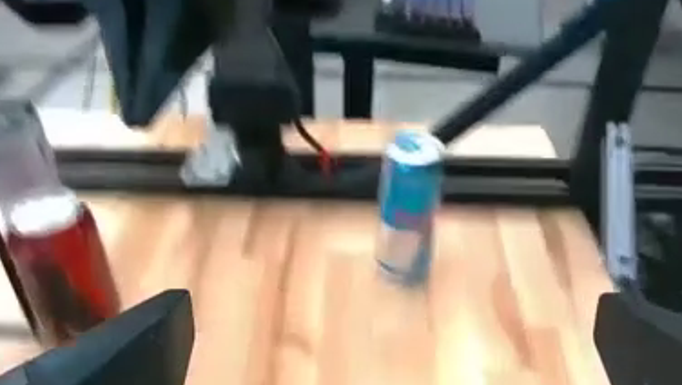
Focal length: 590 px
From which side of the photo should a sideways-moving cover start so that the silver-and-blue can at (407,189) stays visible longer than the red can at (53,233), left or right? Left.
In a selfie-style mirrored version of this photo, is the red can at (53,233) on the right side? Yes.
